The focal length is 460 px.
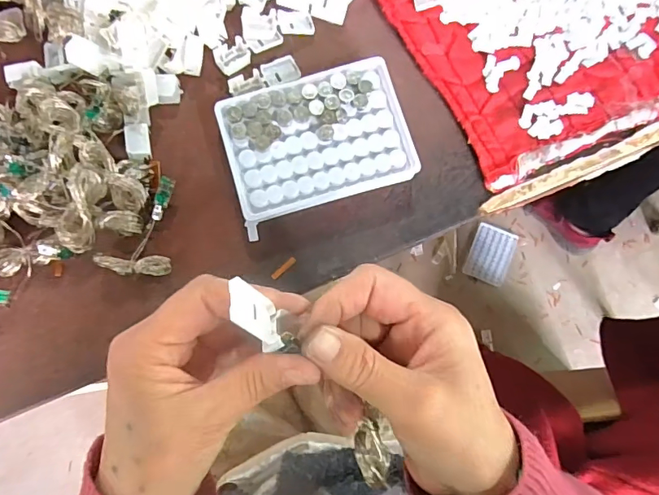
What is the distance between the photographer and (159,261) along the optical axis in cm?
32.9

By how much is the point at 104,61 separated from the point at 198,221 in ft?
0.455

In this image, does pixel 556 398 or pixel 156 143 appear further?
pixel 556 398

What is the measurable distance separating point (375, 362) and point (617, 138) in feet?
0.963

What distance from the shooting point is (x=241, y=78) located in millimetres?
370

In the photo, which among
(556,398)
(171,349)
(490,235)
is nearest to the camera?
(171,349)

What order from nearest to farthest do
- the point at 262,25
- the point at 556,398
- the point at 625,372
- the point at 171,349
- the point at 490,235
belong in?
the point at 171,349
the point at 262,25
the point at 556,398
the point at 625,372
the point at 490,235

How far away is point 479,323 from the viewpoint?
1.022 m

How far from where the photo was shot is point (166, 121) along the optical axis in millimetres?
369

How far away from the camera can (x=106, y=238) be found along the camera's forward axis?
345 mm

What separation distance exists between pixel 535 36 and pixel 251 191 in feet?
0.835

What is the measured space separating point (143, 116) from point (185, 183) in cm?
5.9

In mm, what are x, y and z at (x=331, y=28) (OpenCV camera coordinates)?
(0, -174, 388)

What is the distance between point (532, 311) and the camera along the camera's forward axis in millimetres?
1059

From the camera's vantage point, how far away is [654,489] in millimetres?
441

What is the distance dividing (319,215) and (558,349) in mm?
899

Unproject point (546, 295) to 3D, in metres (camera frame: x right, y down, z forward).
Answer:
(0.487, 0.115, 1.062)

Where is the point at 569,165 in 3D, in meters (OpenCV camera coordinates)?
(0.181, -0.060, 0.367)

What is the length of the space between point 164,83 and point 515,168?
0.274 m

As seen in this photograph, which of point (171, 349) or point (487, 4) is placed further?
point (487, 4)

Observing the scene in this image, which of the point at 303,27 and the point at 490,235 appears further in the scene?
the point at 490,235

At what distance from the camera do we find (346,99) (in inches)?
13.73

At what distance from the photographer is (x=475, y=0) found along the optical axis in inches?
15.17
